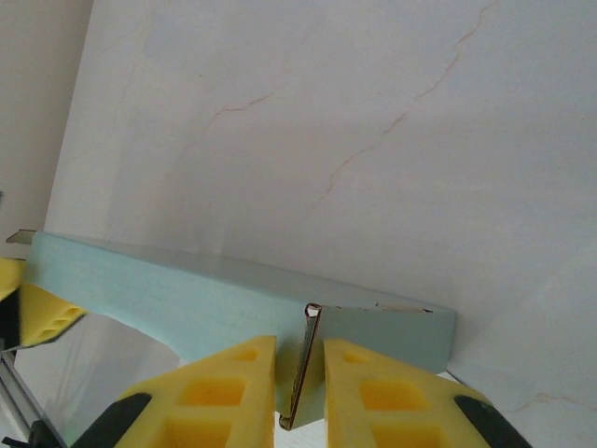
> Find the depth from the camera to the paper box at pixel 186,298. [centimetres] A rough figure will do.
I'd say 12 centimetres.
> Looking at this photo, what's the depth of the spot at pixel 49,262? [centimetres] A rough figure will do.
Roughly 20 centimetres from the viewpoint.
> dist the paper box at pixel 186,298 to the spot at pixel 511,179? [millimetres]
About 167 millimetres, straight-line.
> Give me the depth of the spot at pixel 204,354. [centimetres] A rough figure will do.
That's 11 centimetres.
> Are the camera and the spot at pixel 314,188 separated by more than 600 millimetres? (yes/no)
No.
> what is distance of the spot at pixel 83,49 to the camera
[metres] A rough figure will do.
That's 0.64 metres.
